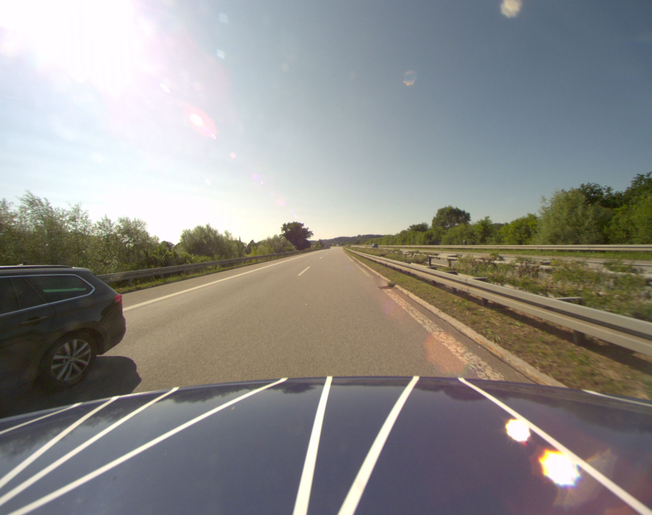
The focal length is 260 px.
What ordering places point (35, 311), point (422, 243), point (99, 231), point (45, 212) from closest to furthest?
1. point (35, 311)
2. point (45, 212)
3. point (99, 231)
4. point (422, 243)

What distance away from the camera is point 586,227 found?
59.2 feet

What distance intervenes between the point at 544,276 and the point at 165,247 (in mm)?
21362

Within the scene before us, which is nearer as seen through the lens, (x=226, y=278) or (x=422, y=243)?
(x=226, y=278)

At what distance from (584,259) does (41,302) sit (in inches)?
886

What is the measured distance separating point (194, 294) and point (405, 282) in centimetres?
800

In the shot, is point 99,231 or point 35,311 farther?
point 99,231

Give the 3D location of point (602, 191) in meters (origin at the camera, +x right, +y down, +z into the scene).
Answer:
(39.63, -9.44, 35.79)

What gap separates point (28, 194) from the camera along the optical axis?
13.2 meters

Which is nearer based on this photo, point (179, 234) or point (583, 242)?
point (583, 242)

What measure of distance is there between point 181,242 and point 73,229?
13924mm

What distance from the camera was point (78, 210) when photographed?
1517cm

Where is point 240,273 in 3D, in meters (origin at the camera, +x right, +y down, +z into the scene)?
(-5.54, 1.05, 16.85)

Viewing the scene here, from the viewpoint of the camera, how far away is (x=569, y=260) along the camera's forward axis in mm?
15320

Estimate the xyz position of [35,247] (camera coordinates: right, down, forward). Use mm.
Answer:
(-13724, -486, 12325)

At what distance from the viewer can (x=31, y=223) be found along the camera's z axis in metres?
12.7

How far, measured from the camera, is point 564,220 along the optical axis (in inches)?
753

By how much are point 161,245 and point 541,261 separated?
94.8ft

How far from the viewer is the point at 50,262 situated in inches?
502

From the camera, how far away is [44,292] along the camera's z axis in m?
2.99

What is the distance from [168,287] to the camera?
11.7 meters

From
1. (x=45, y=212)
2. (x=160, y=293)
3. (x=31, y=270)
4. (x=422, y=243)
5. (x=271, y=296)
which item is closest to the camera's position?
(x=271, y=296)

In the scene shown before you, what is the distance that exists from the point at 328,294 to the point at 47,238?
16624mm
